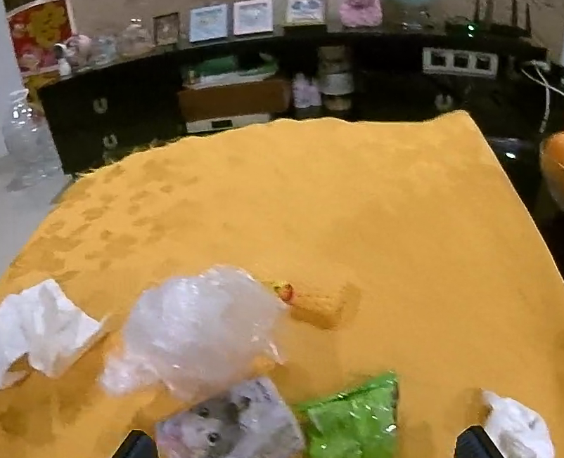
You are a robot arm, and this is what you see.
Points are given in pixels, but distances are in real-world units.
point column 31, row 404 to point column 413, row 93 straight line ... 1248 mm
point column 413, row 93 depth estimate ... 1232 mm
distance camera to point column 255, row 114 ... 1434 mm
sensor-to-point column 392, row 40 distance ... 1195 mm
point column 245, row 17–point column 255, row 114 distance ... 335 mm
